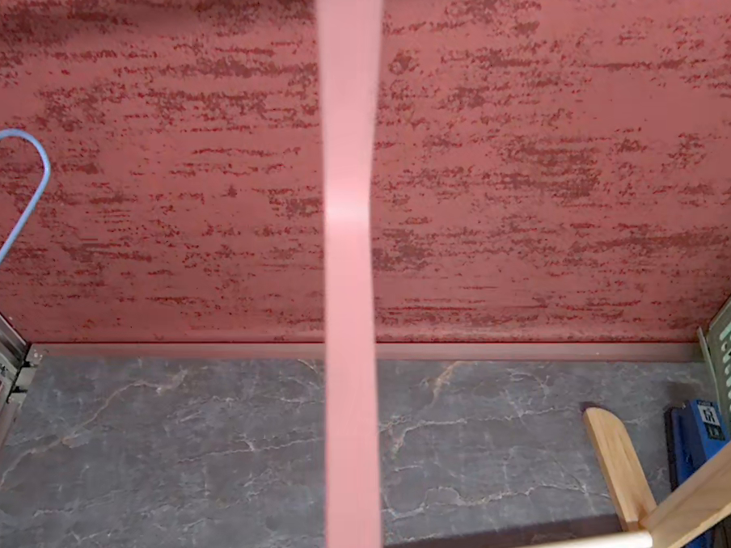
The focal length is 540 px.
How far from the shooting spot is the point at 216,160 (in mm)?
423

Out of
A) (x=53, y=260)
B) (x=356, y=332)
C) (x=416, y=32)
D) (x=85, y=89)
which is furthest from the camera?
(x=53, y=260)

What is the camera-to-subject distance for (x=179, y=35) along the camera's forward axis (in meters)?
0.354

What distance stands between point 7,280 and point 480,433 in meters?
0.482

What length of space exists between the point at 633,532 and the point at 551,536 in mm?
62

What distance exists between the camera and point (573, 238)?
474mm

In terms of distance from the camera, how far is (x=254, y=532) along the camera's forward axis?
1.471 feet

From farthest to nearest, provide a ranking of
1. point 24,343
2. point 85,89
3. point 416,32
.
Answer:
point 24,343
point 85,89
point 416,32

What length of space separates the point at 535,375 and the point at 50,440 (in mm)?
476

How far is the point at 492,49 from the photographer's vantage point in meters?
0.356

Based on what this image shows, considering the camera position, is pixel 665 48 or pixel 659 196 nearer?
pixel 665 48

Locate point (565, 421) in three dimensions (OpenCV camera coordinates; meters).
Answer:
(0.186, 0.131, 0.503)

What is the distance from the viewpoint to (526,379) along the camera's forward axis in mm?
532

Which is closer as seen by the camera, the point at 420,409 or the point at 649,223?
the point at 649,223

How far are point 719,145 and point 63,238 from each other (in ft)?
1.754

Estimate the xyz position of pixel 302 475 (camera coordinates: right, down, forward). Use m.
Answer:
(-0.057, 0.173, 0.478)

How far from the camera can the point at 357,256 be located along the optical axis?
7.3cm

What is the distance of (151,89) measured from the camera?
0.381 m

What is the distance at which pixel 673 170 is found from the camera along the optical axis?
1.381 ft

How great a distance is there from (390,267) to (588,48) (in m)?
0.228

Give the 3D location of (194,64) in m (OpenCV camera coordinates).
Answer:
(-0.113, -0.127, 0.367)

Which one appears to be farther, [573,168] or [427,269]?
[427,269]

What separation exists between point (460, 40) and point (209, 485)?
39.2 cm
